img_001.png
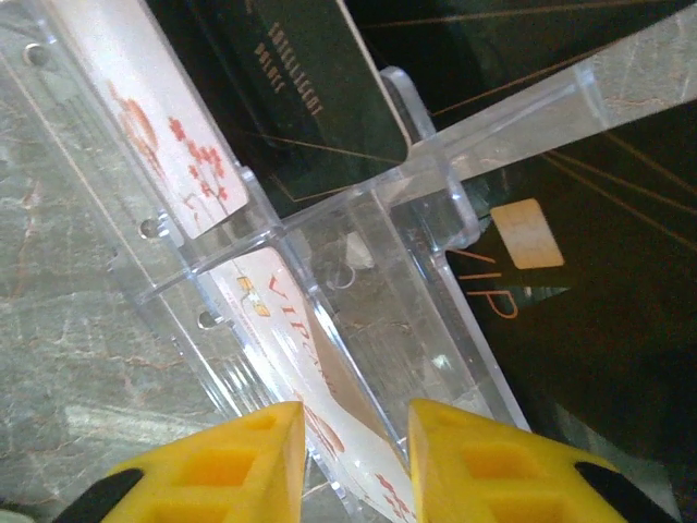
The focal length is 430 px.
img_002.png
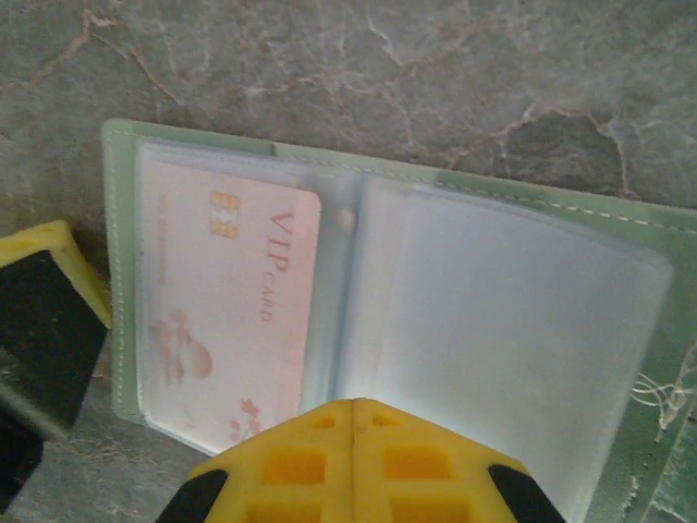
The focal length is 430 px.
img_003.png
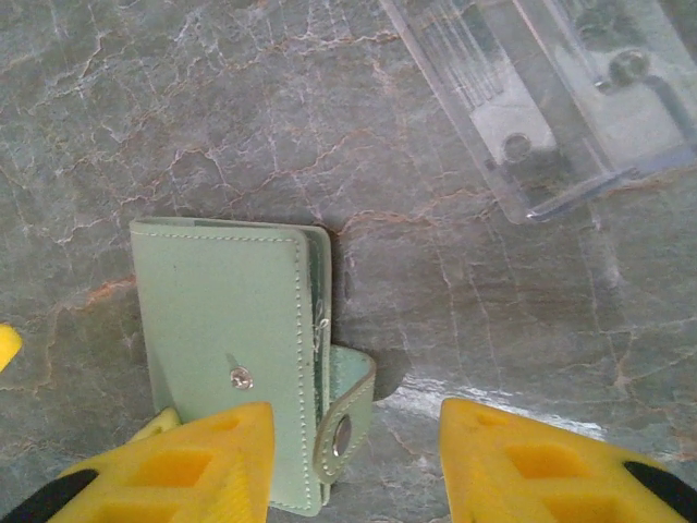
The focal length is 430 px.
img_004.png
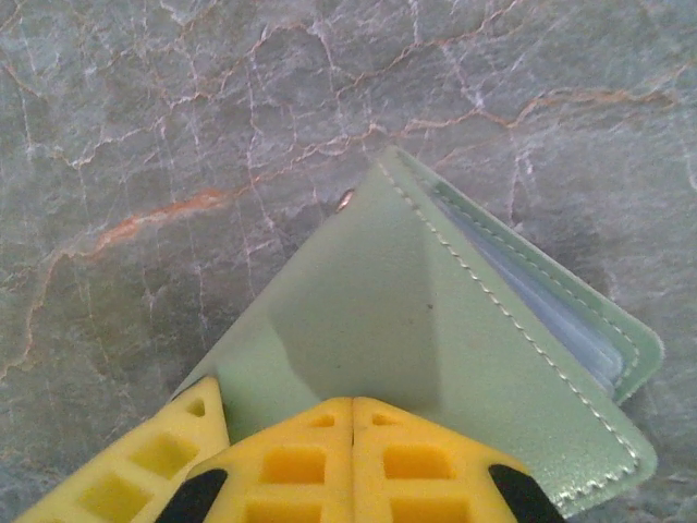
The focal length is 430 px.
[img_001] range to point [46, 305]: 144 mm
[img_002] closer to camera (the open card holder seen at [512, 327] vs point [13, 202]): The open card holder seen at [512, 327]
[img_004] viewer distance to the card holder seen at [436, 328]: 90 mm
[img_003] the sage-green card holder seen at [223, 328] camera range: 144 mm
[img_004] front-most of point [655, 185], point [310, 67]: Point [655, 185]
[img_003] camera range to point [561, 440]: 70 mm
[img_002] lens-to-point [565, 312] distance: 92 mm
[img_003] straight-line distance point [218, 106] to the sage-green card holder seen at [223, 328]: 79 mm
